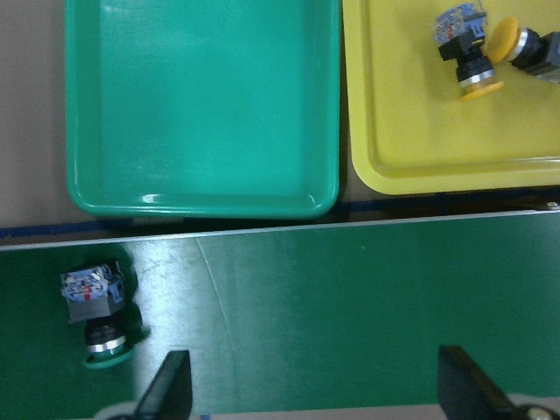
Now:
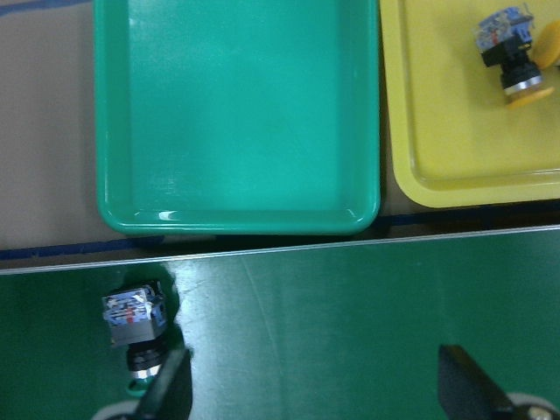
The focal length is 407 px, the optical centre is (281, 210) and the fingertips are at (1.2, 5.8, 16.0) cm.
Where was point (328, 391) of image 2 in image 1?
[278, 366]
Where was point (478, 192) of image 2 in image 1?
[432, 180]
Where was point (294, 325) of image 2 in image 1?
[246, 304]
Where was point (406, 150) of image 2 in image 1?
[364, 139]
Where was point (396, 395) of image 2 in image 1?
[341, 371]
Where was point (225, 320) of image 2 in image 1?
[181, 299]
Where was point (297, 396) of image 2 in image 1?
[248, 372]
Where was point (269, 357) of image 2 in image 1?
[222, 334]
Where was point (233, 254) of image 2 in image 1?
[190, 236]
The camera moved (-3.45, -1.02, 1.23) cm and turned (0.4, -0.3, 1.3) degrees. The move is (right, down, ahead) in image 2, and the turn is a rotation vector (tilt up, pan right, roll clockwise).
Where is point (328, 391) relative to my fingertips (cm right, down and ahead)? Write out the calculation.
Same point in image 1: (278, 366)
Lens distortion: small
Corrected for the turn = (278, 366) rotated by (-0.4, 0.3, -1.3) degrees = (284, 369)
Shift in x = 284 − 328 = -44 px
Pixels from centre = 284 − 281 = 3 px
Depth = (focal length × move right − pixels from centre × move ahead) ÷ shift = (407 × (-3.45) − 3 × 1.23) ÷ (-44) = (-1404.15 − 3.69) ÷ (-44) = -1407.84 ÷ (-44) = 32.0 cm
Right of the camera = (x − centre x) × depth ÷ focal length = (328 − 281) × 32.0 ÷ 407 = 3.7 cm
Down from the camera = (y − centre y) × depth ÷ focal length = (391 − 210) × 32.0 ÷ 407 = 14.2 cm
From the fingertips = (right, down, depth) − fingertips = (3.7, 14.2, 32.0) − (1.2, 5.8, 16.0) = (2.5, 8.4, 16.0) cm
If I closed now, would that point be between the fingertips? no
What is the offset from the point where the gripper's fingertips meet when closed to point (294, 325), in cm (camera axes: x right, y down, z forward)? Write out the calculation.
Same point in image 1: (246, 304)
Lens distortion: small
Corrected for the turn = (246, 304) rotated by (-0.4, 0.3, -1.3) degrees = (250, 308)
Shift in x = 250 − 294 = -44 px
Pixels from centre = 250 − 281 = -31 px
Depth = (focal length × move right − pixels from centre × move ahead) ÷ shift = (407 × (-3.45) − (-31) × 1.23) ÷ (-44) = (-1404.15 − (-38.13)) ÷ (-44) = -1366.02 ÷ (-44) = 31.0 cm
Right of the camera = (x − centre x) × depth ÷ focal length = (294 − 281) × 31.0 ÷ 407 = 1.0 cm
Down from the camera = (y − centre y) × depth ÷ focal length = (325 − 210) × 31.0 ÷ 407 = 8.8 cm
From the fingertips = (right, down, depth) − fingertips = (1.0, 8.8, 31.0) − (1.2, 5.8, 16.0) = (-0.2, 3.0, 15.0) cm
If I closed now, would that point be between the fingertips? no
